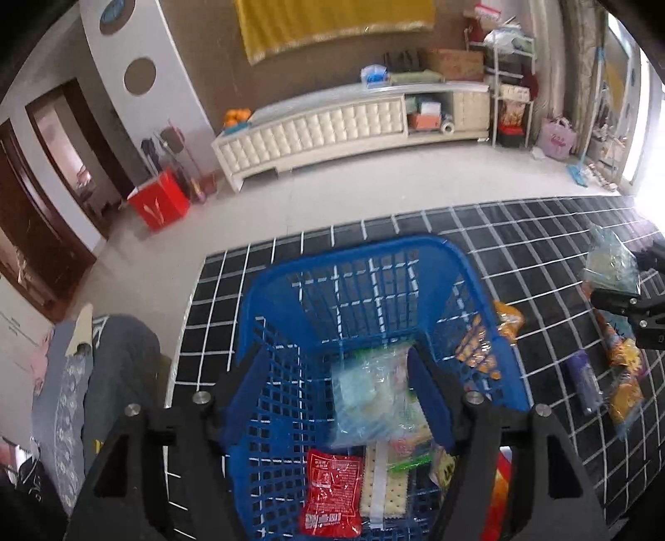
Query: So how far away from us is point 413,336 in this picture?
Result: About 26.4 cm
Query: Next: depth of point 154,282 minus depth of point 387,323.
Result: About 88.4 cm
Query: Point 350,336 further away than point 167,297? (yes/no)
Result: No
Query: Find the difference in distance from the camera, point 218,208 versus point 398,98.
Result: About 31.4 cm
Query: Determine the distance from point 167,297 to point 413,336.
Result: About 119.5 cm
